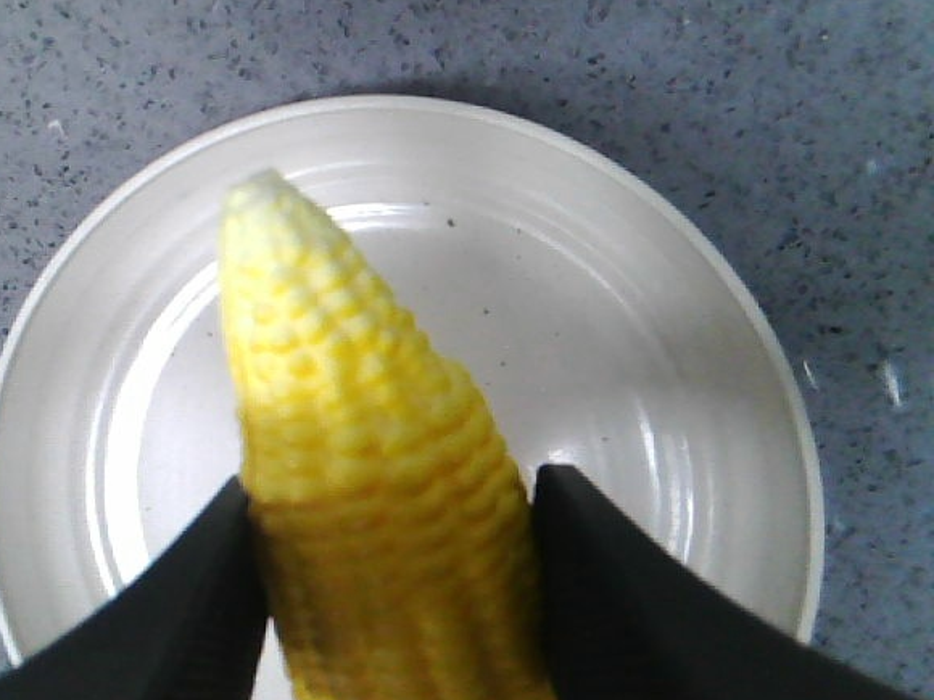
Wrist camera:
Q: Are my fingertips within 50 mm of the white plate @ 624,358? Reply YES or NO.
A: NO
